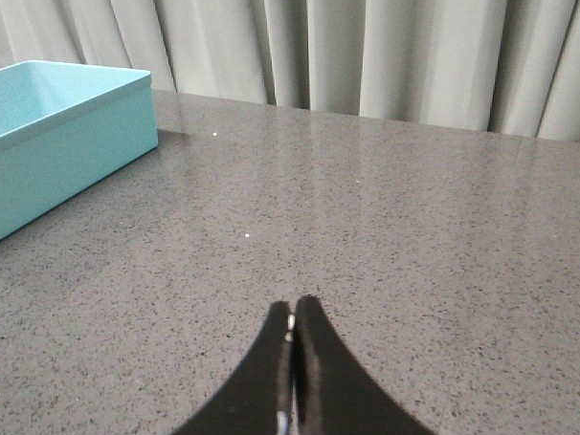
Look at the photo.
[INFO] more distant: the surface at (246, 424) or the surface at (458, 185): the surface at (458, 185)
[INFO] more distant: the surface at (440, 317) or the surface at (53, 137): the surface at (53, 137)
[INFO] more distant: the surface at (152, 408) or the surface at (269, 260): the surface at (269, 260)
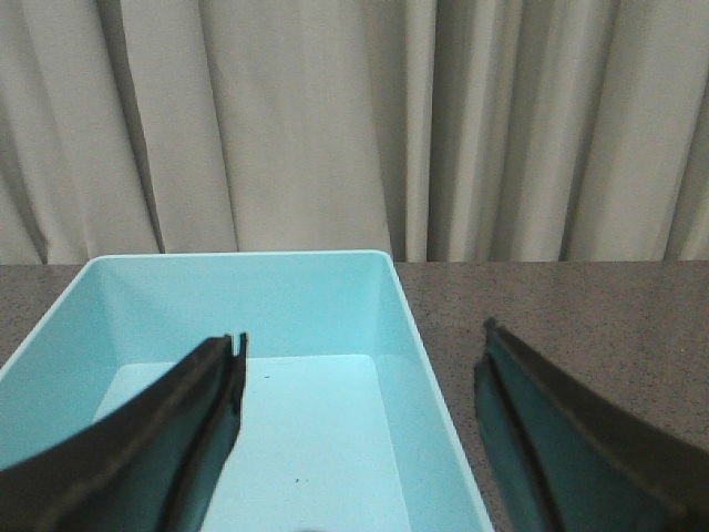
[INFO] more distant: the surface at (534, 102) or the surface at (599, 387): the surface at (534, 102)
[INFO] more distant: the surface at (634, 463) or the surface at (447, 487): the surface at (447, 487)
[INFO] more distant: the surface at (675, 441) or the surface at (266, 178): the surface at (266, 178)
